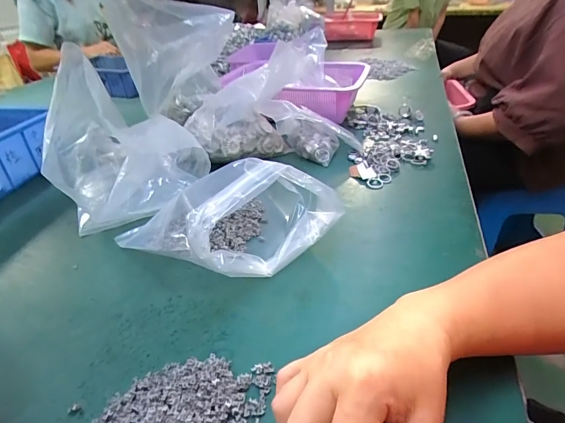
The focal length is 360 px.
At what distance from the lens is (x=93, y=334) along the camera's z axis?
32.0cm

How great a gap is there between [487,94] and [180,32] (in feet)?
2.34

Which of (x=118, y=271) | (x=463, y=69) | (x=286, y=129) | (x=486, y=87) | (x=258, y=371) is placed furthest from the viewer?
(x=463, y=69)

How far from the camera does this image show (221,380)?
26.9cm

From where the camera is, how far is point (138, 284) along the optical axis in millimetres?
372

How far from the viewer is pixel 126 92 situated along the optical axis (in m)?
0.95

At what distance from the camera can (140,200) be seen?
18.18 inches

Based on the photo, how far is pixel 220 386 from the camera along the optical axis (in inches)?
10.40

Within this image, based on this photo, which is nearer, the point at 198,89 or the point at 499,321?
the point at 499,321

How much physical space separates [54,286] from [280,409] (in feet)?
0.94

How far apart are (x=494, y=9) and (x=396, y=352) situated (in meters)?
2.03

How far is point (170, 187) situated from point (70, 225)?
139 millimetres

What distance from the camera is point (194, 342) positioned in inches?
12.15

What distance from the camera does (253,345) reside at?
0.30m

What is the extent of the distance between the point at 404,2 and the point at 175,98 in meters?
1.25

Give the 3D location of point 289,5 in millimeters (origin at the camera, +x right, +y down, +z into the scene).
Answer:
(23, -722, 1261)

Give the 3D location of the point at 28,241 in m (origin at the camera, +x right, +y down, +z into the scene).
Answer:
(-0.316, 0.037, 0.448)

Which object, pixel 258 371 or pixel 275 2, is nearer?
pixel 258 371

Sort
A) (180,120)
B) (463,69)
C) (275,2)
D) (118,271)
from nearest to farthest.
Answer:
(118,271) → (180,120) → (463,69) → (275,2)

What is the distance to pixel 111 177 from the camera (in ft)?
1.75

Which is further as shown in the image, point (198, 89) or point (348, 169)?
point (198, 89)

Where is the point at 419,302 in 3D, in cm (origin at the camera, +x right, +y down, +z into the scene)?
(9.9, 6.6, 26.0)

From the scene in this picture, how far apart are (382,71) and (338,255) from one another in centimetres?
74.9
